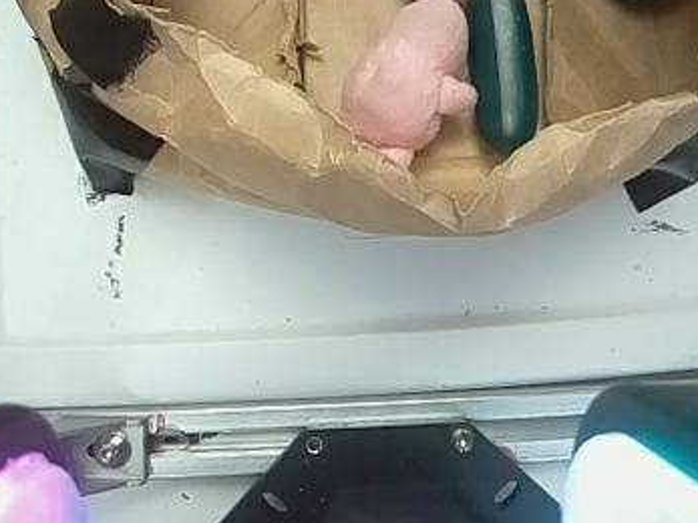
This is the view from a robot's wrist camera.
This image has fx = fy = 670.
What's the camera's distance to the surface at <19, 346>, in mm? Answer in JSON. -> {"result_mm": 280}
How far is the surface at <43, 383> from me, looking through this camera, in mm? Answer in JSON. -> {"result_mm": 280}
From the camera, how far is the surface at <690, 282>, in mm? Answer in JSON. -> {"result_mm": 285}
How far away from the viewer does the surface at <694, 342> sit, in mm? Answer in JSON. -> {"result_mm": 284}
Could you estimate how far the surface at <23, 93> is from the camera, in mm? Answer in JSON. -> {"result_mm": 280}
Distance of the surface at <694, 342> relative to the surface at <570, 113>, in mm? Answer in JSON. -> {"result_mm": 109}
